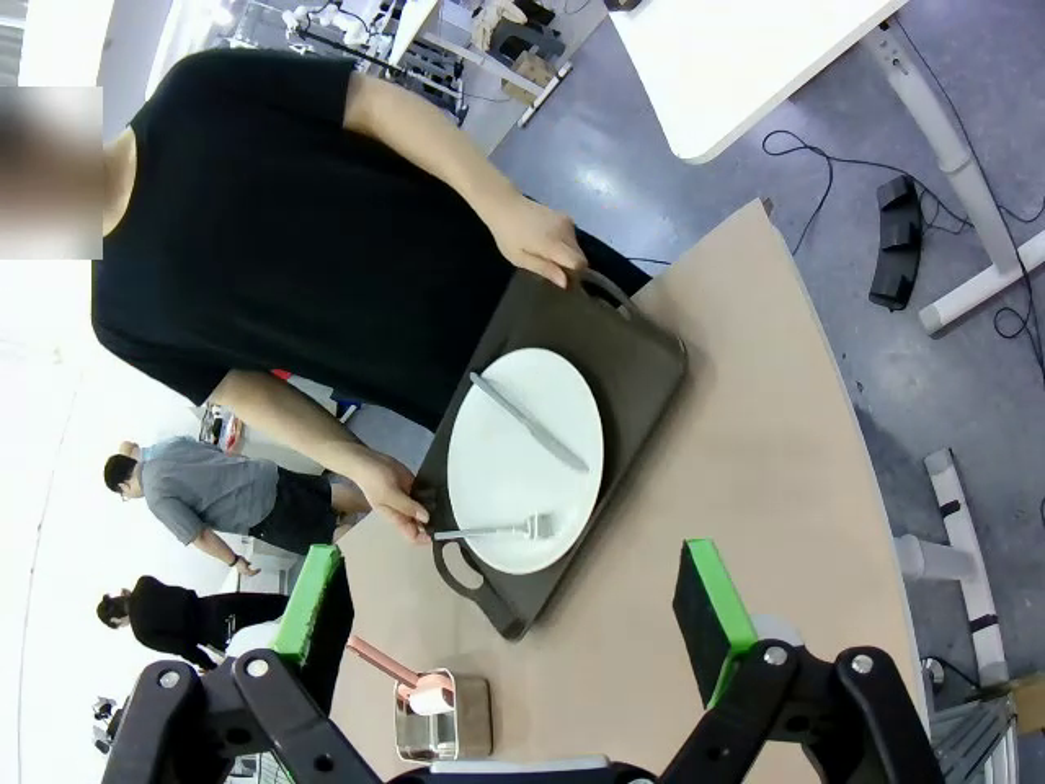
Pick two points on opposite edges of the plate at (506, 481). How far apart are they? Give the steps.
Physical size ≈ 25.0 cm
Opposite edges: (525, 350), (525, 572)
Apparent size = 572 − 350 = 222 px
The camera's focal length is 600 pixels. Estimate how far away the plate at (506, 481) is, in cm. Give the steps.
Depth = focal length × physical size ÷ apparent size = 600 × 25.0 ÷ 222 = 67.6 cm
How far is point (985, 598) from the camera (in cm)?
84.4
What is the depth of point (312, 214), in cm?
64.9
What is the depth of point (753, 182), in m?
1.619
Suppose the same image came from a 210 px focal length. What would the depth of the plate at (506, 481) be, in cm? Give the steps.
Depth = focal length × physical size ÷ apparent size = 210 × 25.0 ÷ 222 = 23.6 cm
